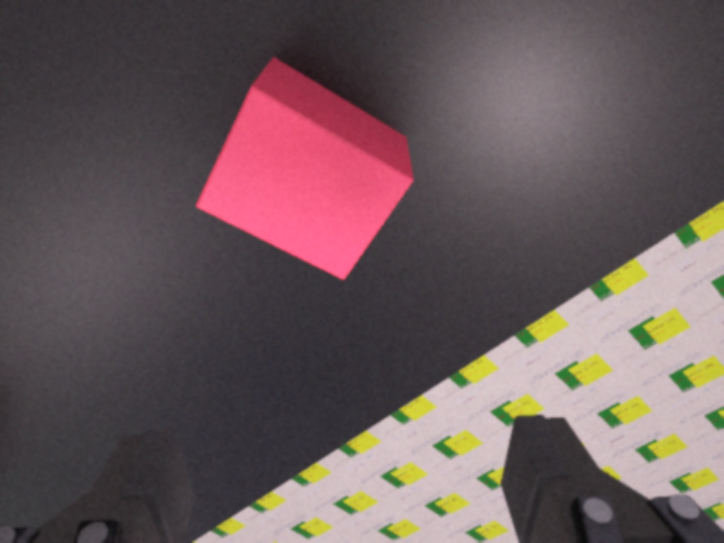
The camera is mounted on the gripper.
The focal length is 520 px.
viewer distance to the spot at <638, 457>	1501 mm
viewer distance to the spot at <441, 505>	1642 mm
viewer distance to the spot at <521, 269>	251 mm
